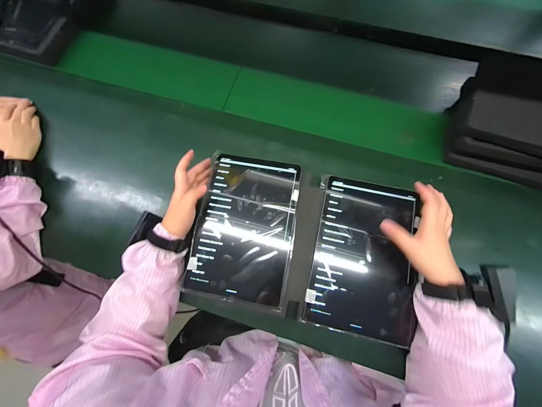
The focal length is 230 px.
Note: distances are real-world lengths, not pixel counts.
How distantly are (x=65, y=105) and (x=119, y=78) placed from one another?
0.412 feet

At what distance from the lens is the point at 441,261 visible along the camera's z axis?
0.335m

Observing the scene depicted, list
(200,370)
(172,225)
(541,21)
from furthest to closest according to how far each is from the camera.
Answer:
(541,21) > (172,225) > (200,370)

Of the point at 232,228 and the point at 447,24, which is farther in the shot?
the point at 447,24

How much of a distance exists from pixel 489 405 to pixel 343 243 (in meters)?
0.261

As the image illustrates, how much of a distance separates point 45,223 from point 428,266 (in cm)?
68.9

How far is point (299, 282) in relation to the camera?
15.24 inches

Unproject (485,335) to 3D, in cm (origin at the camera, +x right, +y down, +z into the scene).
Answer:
(27.5, 16.9, 29.4)

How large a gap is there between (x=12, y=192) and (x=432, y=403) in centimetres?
75.8

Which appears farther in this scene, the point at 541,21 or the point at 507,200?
the point at 541,21

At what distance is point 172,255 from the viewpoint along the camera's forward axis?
381 millimetres

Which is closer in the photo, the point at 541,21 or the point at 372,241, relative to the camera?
the point at 372,241

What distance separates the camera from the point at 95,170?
47.8 cm

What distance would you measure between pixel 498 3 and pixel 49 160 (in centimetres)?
132.3

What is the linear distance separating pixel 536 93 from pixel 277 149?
2.314 ft

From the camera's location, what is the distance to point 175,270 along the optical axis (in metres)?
0.382

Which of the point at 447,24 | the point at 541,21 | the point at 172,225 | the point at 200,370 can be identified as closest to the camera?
the point at 200,370

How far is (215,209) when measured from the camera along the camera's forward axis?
0.419 metres

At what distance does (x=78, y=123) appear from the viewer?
0.476 meters

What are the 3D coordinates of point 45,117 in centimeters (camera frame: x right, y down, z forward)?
(-50.0, -19.1, 50.8)

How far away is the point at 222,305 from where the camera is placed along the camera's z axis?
381mm

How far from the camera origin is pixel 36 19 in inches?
24.28

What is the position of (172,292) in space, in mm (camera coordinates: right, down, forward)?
(-167, 151, 390)
